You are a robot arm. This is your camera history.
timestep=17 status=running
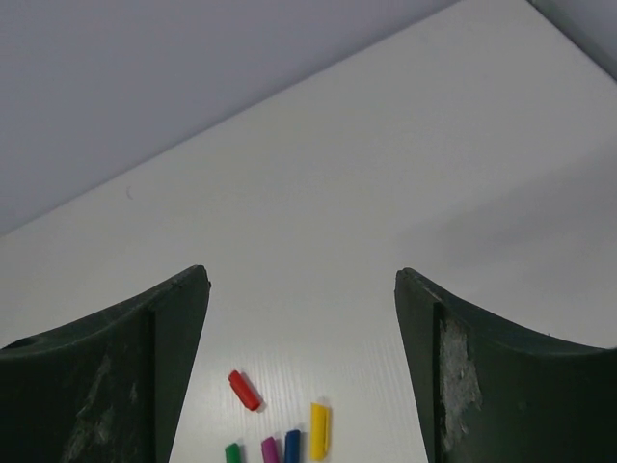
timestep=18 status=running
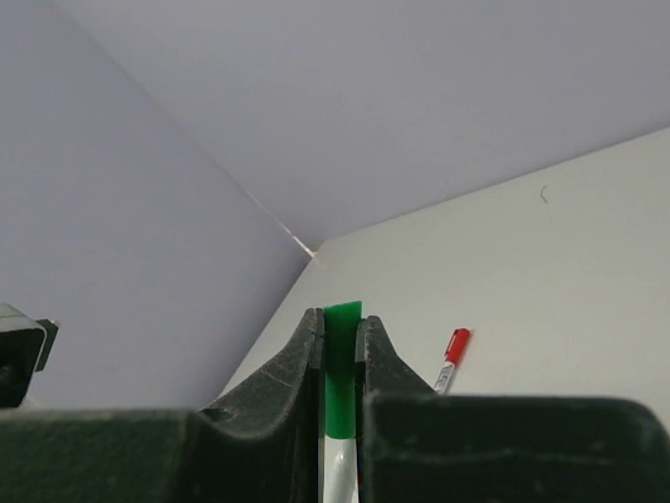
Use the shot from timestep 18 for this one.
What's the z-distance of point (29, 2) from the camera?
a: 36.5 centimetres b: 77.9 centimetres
b: 77.9 centimetres

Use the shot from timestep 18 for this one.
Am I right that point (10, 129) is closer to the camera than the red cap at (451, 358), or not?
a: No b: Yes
a: No

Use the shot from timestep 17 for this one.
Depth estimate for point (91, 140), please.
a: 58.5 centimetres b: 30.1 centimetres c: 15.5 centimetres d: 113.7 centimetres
a: 58.5 centimetres

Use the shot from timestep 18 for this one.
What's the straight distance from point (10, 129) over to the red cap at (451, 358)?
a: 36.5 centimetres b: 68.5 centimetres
b: 68.5 centimetres

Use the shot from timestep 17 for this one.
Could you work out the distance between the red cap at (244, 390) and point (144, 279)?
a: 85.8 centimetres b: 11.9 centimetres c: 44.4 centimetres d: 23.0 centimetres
d: 23.0 centimetres

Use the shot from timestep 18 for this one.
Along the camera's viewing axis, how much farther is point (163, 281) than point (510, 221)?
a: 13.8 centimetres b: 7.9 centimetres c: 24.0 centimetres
c: 24.0 centimetres

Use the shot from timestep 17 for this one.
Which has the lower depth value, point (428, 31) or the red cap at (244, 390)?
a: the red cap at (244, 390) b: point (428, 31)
a: the red cap at (244, 390)

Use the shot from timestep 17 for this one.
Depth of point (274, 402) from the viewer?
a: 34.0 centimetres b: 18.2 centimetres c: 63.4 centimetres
a: 34.0 centimetres

